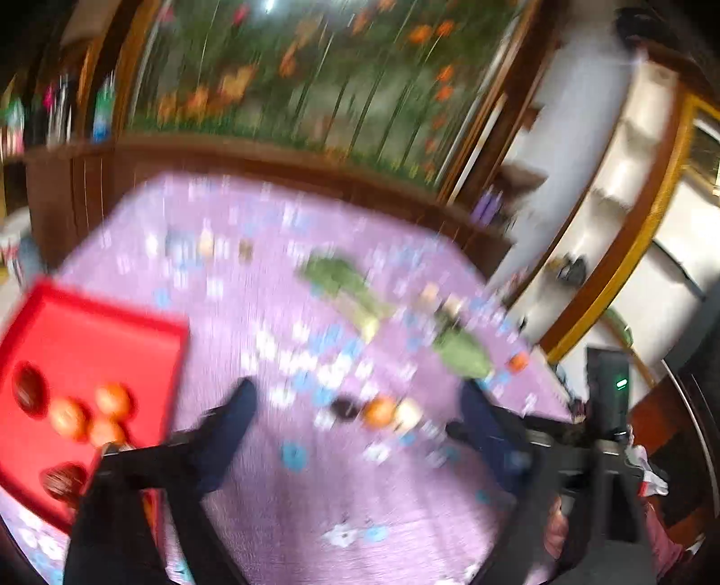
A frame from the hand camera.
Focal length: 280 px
Assess if pixel (400, 434) is at a larger distance from the camera than pixel (309, 166). nope
Which lies at the greater depth: pixel (331, 231) or pixel (297, 531)? I think pixel (331, 231).
Can you tell how far pixel (546, 244) is from the camera? Depth: 142.7 centimeters.
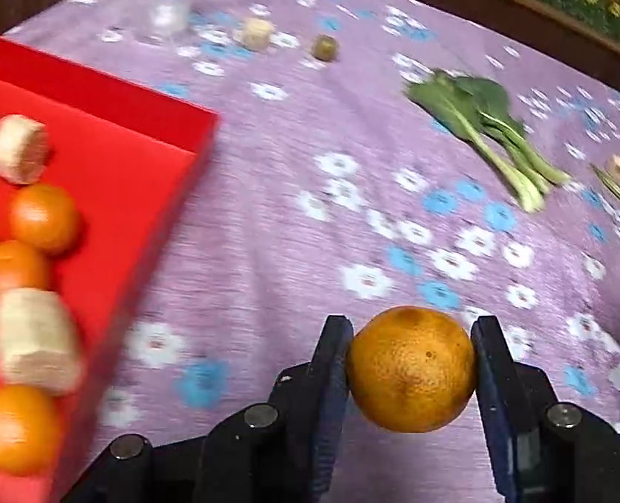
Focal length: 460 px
Assess if pixel (388, 213) is at a larger distance from the camera than pixel (373, 142). nope
Which lies at the greater depth: pixel (461, 340) or pixel (179, 167)? I think pixel (179, 167).
Can you tell how far pixel (546, 207) is from the camera? Depth: 32.6 centimeters.
